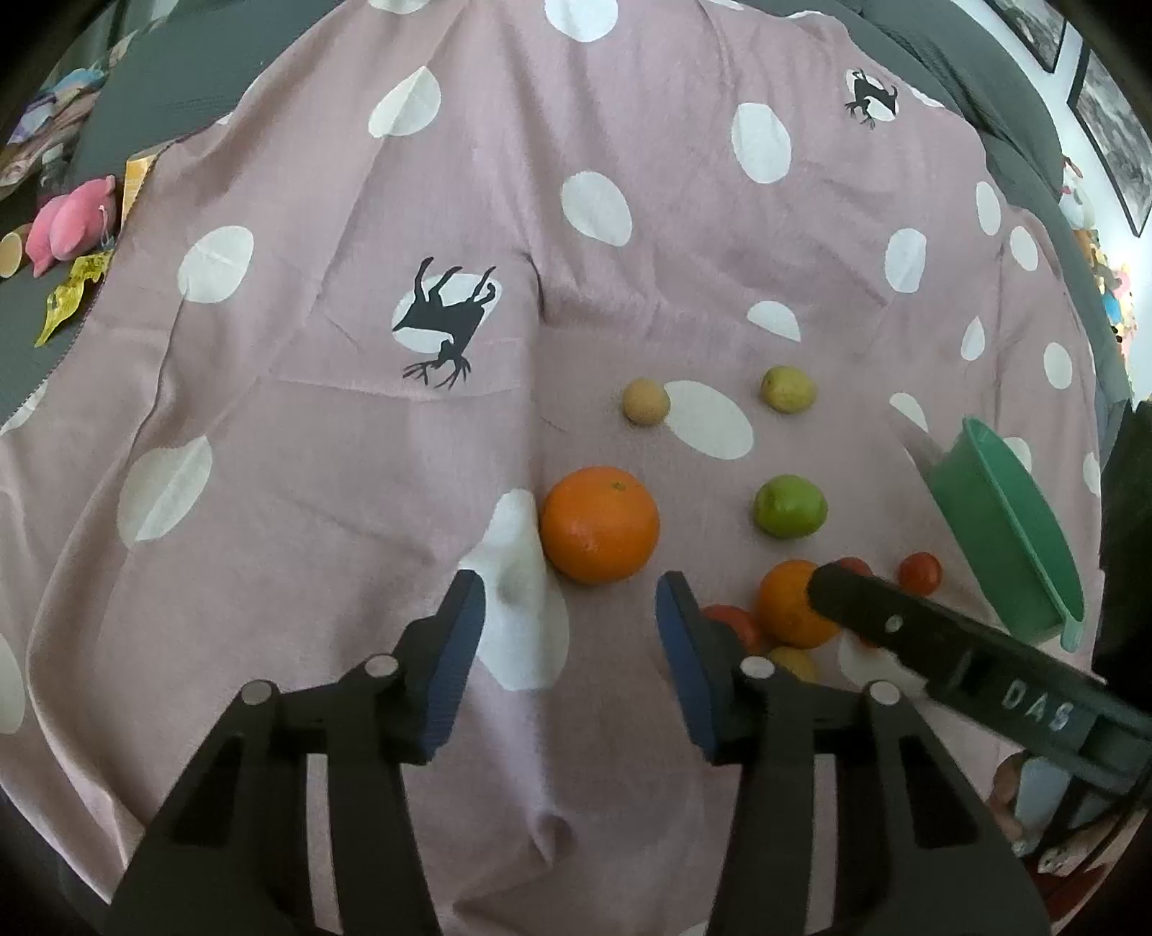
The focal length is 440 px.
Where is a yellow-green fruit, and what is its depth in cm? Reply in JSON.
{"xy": [785, 388], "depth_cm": 28.4}
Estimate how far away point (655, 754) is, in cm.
11.8
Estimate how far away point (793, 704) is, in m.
0.064
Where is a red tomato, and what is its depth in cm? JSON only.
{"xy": [741, 615], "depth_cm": 15.3}
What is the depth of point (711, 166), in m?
0.289
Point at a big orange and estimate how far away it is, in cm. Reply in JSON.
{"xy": [597, 518], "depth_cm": 15.3}
